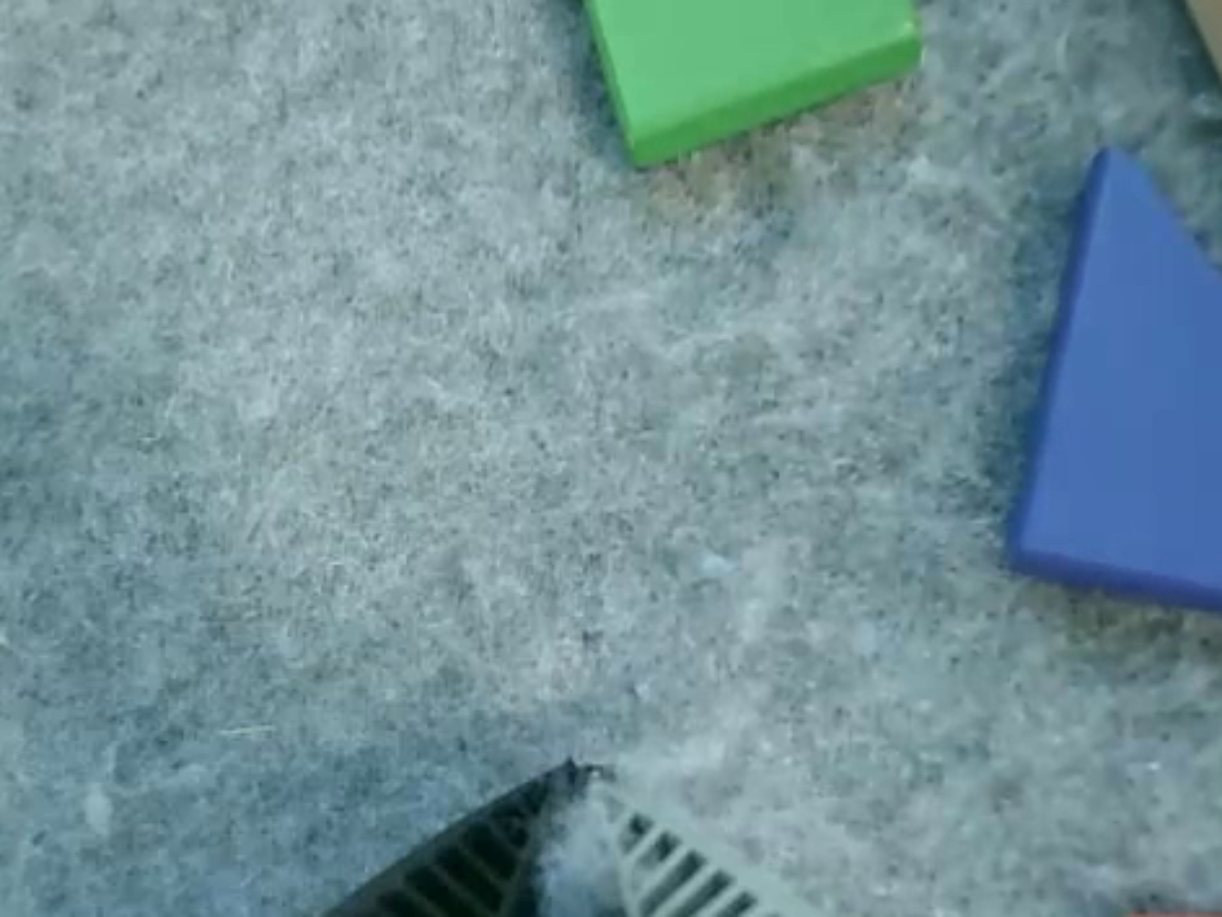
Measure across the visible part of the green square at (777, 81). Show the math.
Actual size ≈ 3.2 cm
Opposite edges: (604, 81), (884, 81)
Size in the image = 884 - 604 = 280 px
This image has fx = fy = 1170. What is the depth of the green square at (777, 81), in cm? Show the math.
Distance from the camera = focal length * actual size / size in the image = 1170 * 3.2 / 280 = 13.4 cm
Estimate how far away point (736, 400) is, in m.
0.136
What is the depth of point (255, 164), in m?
0.150
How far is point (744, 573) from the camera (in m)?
0.134
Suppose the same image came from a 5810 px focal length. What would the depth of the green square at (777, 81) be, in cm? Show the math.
Distance from the camera = focal length * actual size / size in the image = 5810 * 3.2 / 280 = 66.4 cm
